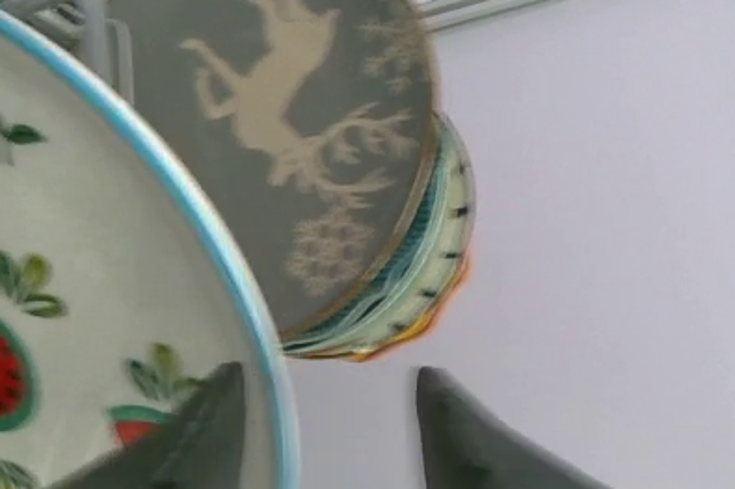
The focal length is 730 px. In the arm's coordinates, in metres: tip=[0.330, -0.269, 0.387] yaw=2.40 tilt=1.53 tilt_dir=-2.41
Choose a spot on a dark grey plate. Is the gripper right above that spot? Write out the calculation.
Dark grey plate: pixel (281, 54)
Going straight down, the gripper lands: left of the picture
Gap right in the picture ≈ 0.076 m
Gap up in the picture ≈ 0.226 m
Picture right, in the arm's axes = (cos(yaw), sin(yaw)) = (cos(2.40), sin(2.40)) = (-0.737, 0.675)
Picture up, in the arm's axes = (-sin(yaw), cos(yaw)) = (-0.675, -0.737)
Move = gap right * picture right + gap up * picture up = 0.076 * (-0.737, 0.675) + 0.226 * (-0.675, -0.737) = (-0.209, -0.115) m
Goal = tip + move = (0.330, -0.269) + (-0.209, -0.115) = (0.121, -0.384) m
Distance to move = sqrt((-0.209)^2 + (-0.115)^2) = 0.239 m
Lined up (within 0.02 m)? 0.239 >= 0.02, so no
